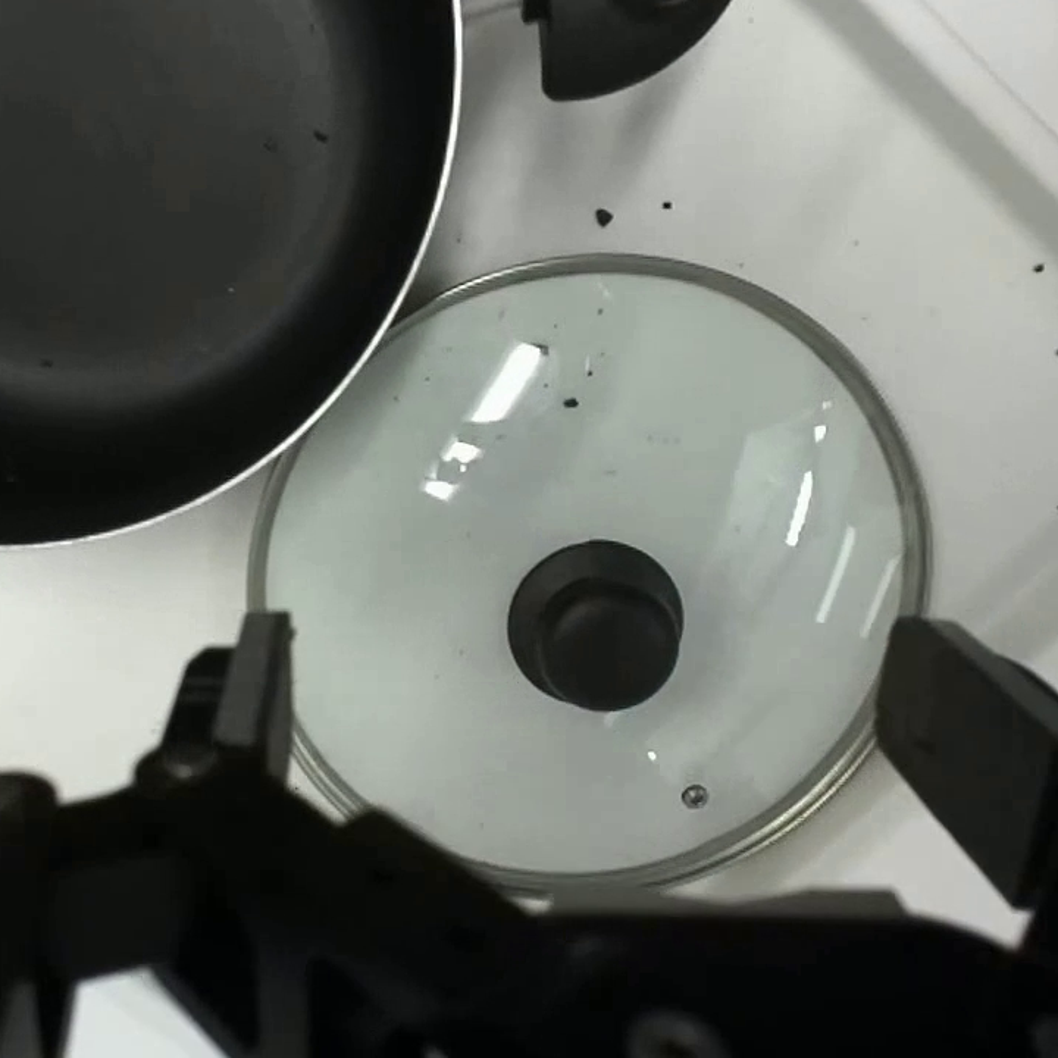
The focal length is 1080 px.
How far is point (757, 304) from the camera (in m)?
0.381
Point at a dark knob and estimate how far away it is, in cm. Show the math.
Pixel: (595, 612)
Endpoints: (516, 591), (676, 655)
Size in the image = sqrt((676 - 516)^2 + (655 - 591)^2) = 172 px
Real size: about 6.1 cm
Distance = focal length * real size / size in the image = 1080 * 6.1 / 172 = 38.3 cm
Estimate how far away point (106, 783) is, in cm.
43.6
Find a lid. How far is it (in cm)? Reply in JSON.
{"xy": [589, 538], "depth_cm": 40.5}
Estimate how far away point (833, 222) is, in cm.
37.4
